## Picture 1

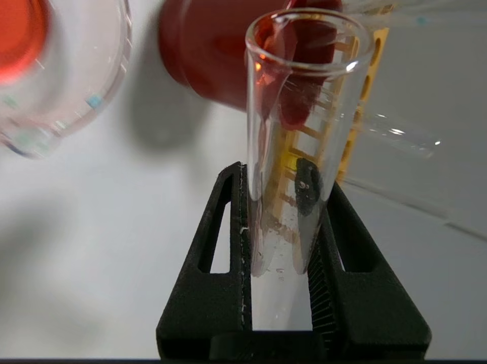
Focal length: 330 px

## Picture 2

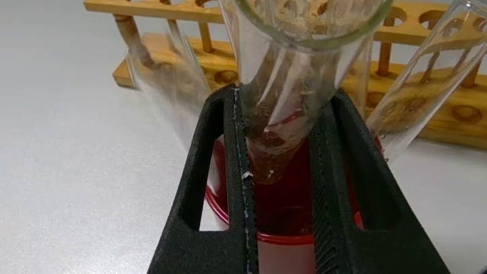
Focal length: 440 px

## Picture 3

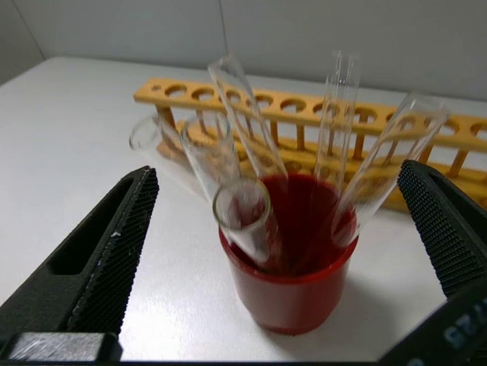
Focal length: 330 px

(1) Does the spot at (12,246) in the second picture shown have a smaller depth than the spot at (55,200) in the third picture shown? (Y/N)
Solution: Y
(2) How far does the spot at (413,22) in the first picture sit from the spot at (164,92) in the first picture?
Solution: 37.5 centimetres
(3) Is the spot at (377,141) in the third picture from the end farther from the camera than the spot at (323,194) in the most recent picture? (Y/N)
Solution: Y
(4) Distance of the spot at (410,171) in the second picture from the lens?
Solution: 28.9 centimetres
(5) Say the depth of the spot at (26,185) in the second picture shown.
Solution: 32.0 centimetres
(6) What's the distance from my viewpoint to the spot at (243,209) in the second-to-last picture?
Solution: 11.8 centimetres
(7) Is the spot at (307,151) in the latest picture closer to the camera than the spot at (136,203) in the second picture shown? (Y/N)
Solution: N
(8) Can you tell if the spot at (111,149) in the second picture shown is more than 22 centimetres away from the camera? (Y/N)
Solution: Y
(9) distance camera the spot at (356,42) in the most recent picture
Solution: 43.1 centimetres
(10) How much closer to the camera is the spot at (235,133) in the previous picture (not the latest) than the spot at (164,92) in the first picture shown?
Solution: 8.0 centimetres
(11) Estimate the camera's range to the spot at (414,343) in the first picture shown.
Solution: 6.1 centimetres
